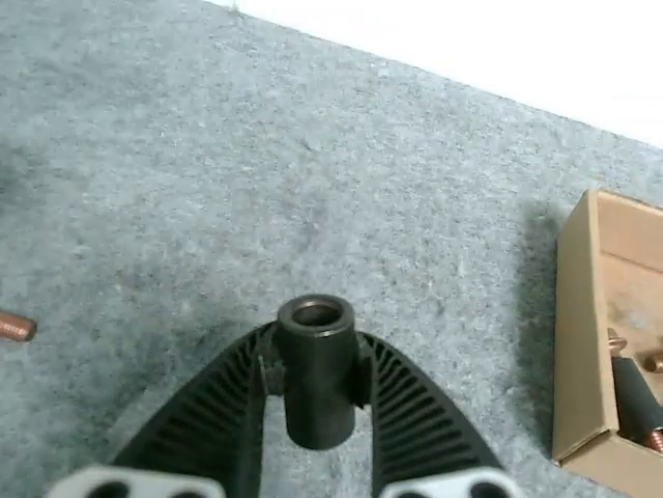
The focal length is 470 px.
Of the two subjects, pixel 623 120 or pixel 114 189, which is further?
pixel 623 120

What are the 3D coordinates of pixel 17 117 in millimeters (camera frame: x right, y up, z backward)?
(-199, 80, -285)

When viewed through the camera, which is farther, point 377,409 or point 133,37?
point 133,37

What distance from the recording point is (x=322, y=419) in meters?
0.12

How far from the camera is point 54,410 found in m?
0.18

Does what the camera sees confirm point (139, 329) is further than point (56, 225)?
No

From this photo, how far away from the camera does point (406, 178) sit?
0.31m

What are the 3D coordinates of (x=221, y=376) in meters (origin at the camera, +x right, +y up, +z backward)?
(-0.027, -0.027, -0.102)

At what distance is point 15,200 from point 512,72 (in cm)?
36.9

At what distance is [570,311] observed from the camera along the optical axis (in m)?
0.23

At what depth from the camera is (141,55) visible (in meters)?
0.36

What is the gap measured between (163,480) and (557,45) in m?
0.41

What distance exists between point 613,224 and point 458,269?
0.324 feet

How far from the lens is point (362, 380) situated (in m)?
0.12

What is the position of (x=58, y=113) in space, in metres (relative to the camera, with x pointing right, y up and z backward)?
(-0.179, 0.085, -0.294)

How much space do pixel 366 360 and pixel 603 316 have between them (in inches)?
5.41

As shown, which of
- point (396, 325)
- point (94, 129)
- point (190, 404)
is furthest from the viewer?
point (94, 129)

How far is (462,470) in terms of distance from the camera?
8.0 cm

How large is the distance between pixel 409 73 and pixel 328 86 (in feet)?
0.27

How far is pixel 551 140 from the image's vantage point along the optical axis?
37.6 centimetres

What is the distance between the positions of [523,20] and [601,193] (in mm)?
180

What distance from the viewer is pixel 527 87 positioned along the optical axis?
1.313 ft

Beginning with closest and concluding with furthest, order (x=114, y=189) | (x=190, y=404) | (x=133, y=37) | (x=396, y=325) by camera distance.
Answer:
(x=190, y=404) → (x=396, y=325) → (x=114, y=189) → (x=133, y=37)
